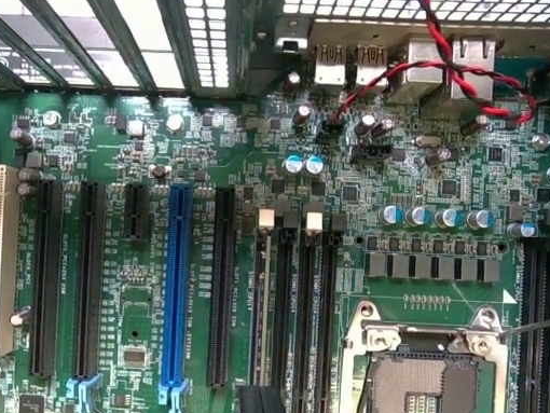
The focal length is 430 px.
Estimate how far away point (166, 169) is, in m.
0.199
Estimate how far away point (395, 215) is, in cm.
18.9
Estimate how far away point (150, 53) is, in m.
0.159
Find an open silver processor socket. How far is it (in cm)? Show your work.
Pixel: (428, 394)
Opposite edges: (339, 383), (506, 392)
Size in the image = sqrt((506 - 339)^2 + (392 - 383)^2) = 167 px
Physical size ≈ 7.8 cm
Depth = focal length * physical size / size in the image = 430 * 7.8 / 167 = 20.1 cm
